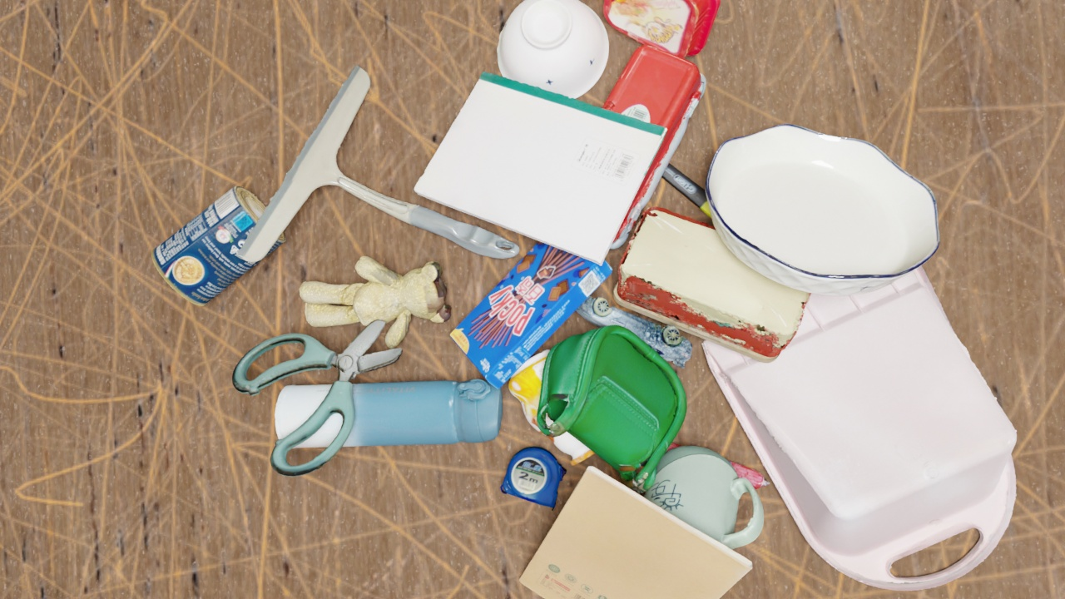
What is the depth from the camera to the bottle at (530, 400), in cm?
73.3
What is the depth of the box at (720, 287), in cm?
70.6
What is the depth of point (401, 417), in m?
0.717
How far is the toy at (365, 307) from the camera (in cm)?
77.3
